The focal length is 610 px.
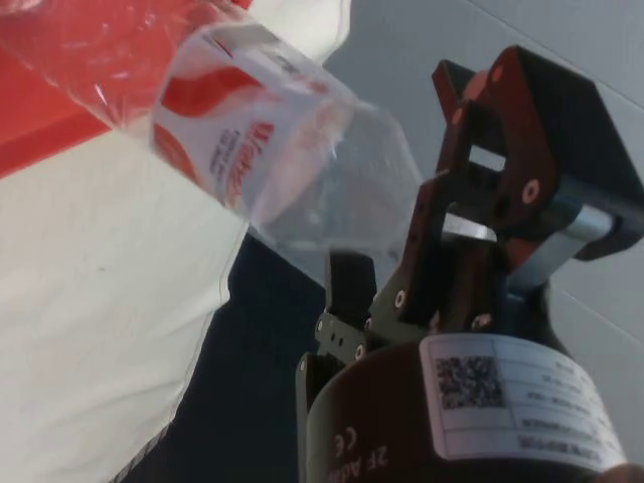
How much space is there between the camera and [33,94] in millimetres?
323

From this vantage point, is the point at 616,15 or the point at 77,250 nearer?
the point at 77,250

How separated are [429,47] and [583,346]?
65.8 centimetres

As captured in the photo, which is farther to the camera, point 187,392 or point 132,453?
point 187,392

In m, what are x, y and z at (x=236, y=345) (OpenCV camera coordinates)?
(-0.179, 0.192, 1.261)

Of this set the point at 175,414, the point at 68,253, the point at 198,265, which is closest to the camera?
the point at 68,253

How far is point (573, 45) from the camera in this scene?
1.021 meters

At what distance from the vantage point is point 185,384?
105.0 centimetres

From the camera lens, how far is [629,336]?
1.173 metres

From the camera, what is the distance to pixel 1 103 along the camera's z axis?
1.012 feet

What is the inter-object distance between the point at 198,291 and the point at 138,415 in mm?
251

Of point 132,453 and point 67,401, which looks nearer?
point 67,401

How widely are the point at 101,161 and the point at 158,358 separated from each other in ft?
1.488

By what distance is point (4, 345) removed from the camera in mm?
461

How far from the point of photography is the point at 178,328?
814 millimetres

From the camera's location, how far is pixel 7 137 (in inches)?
12.84

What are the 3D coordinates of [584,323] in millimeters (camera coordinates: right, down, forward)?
(511, 140, 1212)

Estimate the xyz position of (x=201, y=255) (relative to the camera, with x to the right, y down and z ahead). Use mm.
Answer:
(-143, 3, 715)

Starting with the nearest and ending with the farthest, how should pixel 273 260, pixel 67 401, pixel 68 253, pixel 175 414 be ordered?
pixel 68 253 < pixel 67 401 < pixel 175 414 < pixel 273 260

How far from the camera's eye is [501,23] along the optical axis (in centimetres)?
105.4

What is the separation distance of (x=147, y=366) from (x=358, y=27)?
77.4 cm

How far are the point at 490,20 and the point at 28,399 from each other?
922mm
